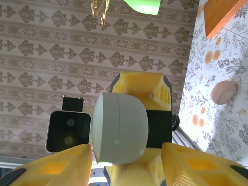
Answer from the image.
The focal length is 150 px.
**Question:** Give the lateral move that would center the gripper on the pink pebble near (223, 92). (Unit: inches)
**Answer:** Best guess: 8.5 in right.

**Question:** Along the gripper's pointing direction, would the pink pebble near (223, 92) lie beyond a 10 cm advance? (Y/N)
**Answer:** Y

